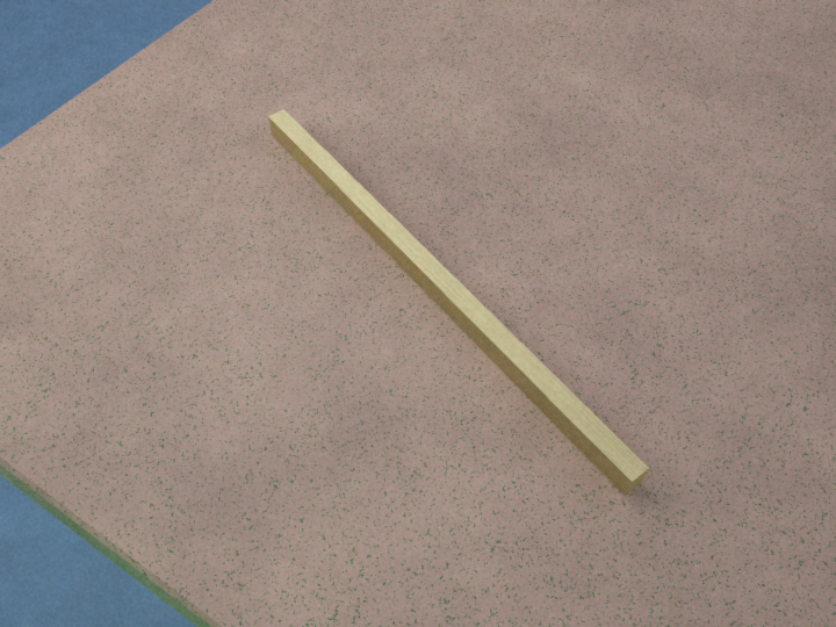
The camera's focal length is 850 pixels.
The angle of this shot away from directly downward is 37°.
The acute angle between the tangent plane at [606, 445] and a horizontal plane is 1°.
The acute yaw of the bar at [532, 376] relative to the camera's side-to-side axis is 52°.
